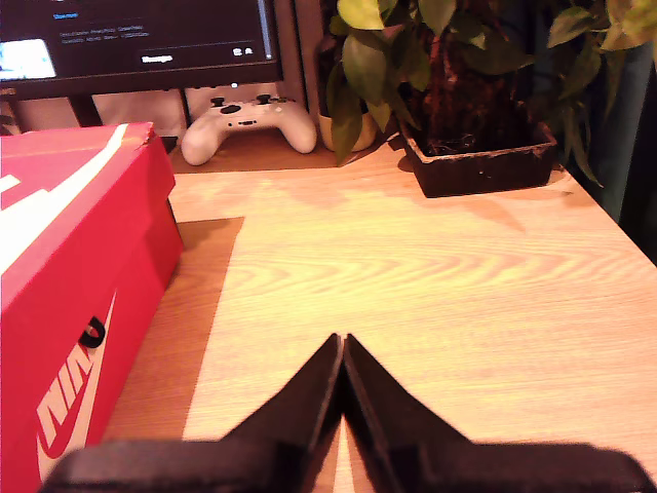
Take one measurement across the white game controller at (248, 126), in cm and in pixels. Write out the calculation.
Physical size: about 14.8 cm
Endpoints: (185, 133), (311, 120)
Apparent size = sqrt((311 - 185)^2 + (133 - 120)^2) = 127 px
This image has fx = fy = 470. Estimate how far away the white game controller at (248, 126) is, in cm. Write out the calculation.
Depth = focal length * physical size / apparent size = 470 * 14.8 / 127 = 54.8 cm
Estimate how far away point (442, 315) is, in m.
0.316
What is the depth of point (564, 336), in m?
0.292
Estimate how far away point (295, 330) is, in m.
0.320
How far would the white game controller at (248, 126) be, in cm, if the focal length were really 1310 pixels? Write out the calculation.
Depth = focal length * physical size / apparent size = 1310 * 14.8 / 127 = 152.7 cm
